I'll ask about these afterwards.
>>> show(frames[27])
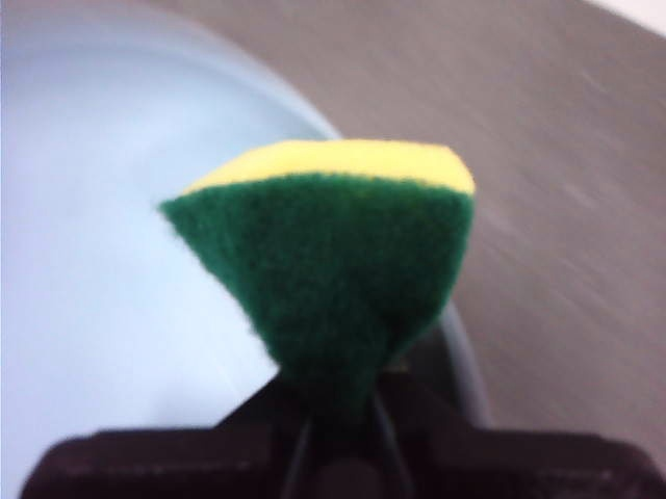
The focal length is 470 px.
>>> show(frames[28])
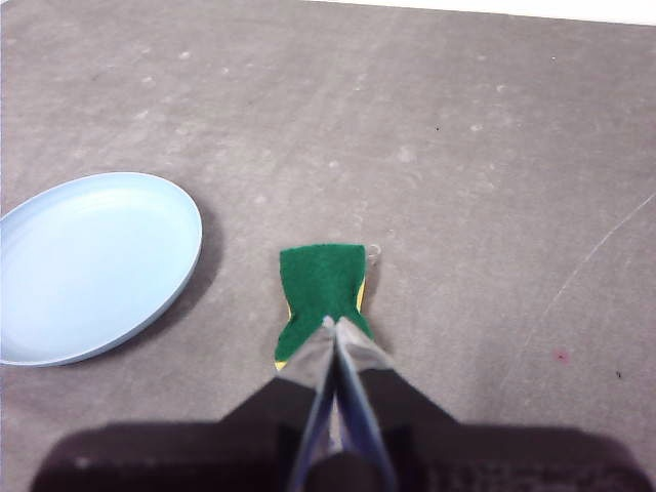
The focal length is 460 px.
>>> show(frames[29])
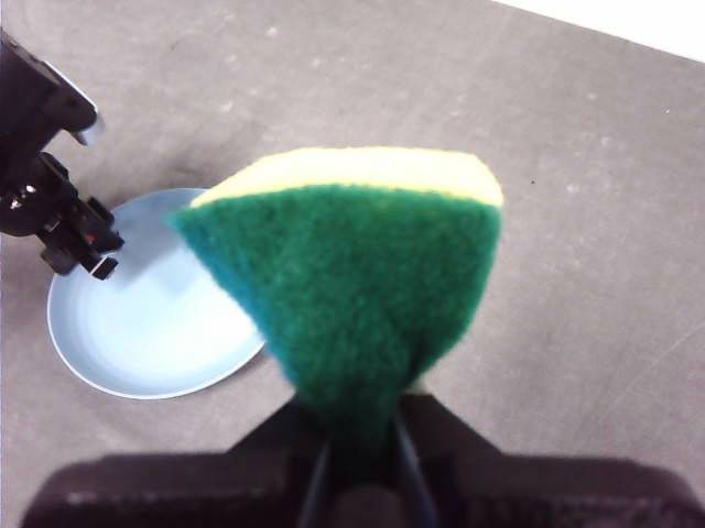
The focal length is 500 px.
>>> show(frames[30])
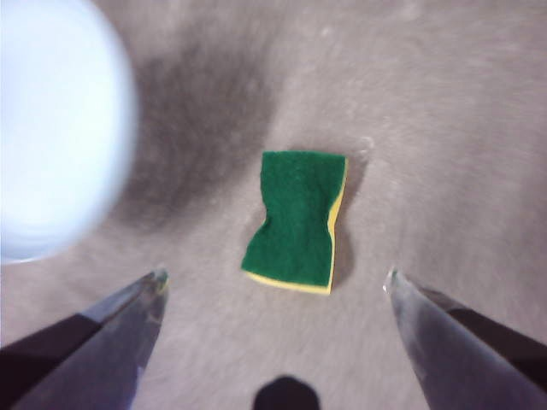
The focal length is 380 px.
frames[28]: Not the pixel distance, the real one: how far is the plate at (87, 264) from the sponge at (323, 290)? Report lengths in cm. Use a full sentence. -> Between the plate at (87, 264) and the sponge at (323, 290), the distance is 22.0cm.
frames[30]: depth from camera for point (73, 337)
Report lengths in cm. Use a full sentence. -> From the look of it, point (73, 337) is 8.4cm from the camera.
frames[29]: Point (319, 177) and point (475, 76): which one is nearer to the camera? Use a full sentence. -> Of point (319, 177) and point (475, 76), the lower depth value goes to point (319, 177).
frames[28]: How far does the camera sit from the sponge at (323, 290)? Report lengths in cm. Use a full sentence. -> In camera coordinates, the sponge at (323, 290) has a depth of 33.4cm.
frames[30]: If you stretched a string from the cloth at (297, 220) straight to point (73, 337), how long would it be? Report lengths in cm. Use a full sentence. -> The Euclidean distance from the cloth at (297, 220) to point (73, 337) measures 20.7cm.
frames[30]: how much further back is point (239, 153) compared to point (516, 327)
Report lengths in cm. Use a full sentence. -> With point (516, 327) set to zero depth, point (239, 153) sits at 9.8cm.
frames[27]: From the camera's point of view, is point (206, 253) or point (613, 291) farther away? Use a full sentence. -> For point (613, 291) versus point (206, 253), the deeper object is point (613, 291).
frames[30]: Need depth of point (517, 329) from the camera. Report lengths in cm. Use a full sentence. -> From the lens, point (517, 329) is about 25.3cm away.
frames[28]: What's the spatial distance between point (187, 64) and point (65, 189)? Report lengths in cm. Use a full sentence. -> The straight-line distance between point (187, 64) and point (65, 189) is 27.7cm.
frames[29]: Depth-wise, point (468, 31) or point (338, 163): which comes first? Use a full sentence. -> Depth-wise, of point (468, 31) and point (338, 163), the nearer is point (338, 163).
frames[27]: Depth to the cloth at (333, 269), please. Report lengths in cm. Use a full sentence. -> The estimated depth of the cloth at (333, 269) from the camera is 8.6cm.
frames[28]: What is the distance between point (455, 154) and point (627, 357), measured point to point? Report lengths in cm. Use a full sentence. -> The vector from point (455, 154) to point (627, 357) has a length of 24.3cm.
